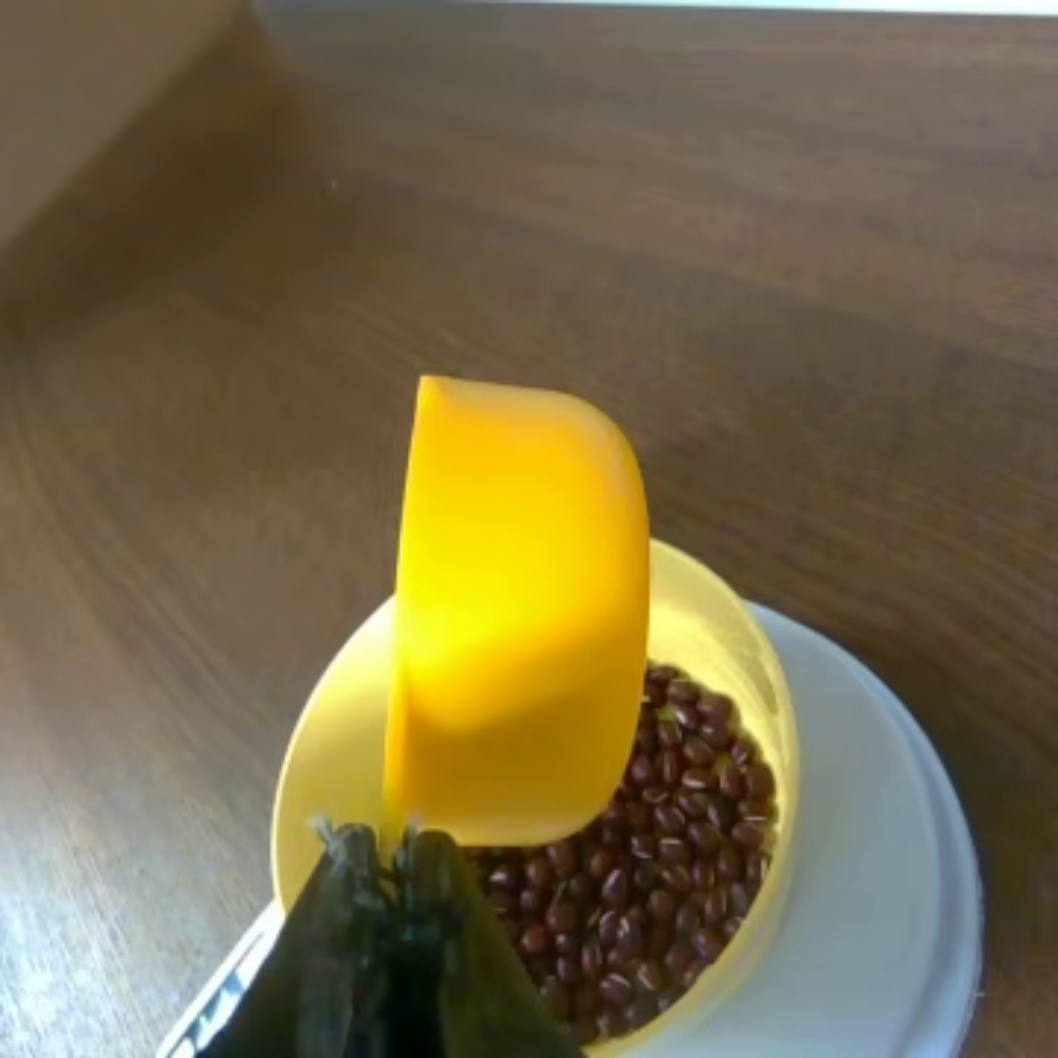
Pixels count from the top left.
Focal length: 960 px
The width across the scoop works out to 3.0 centimeters.
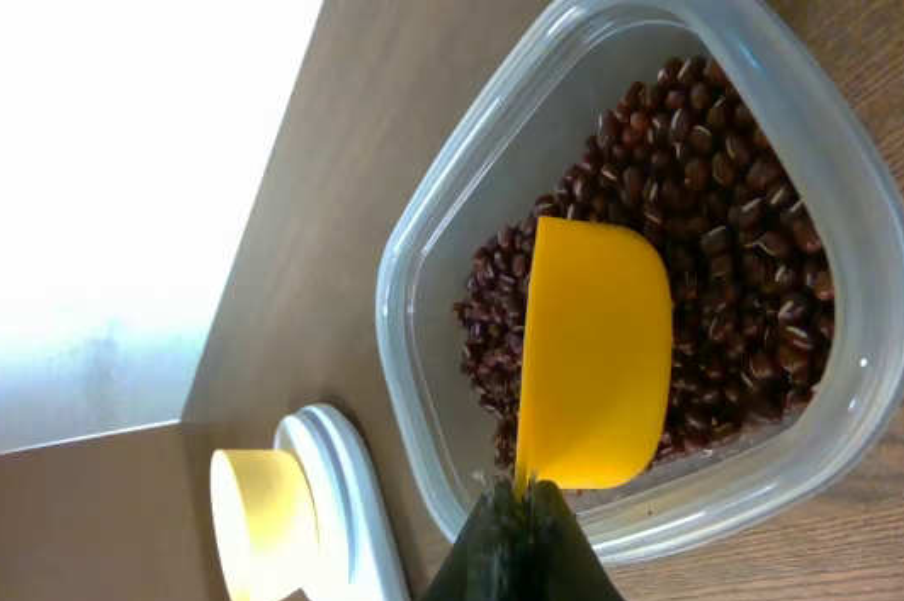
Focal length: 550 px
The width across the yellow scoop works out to 3.3 centimeters.
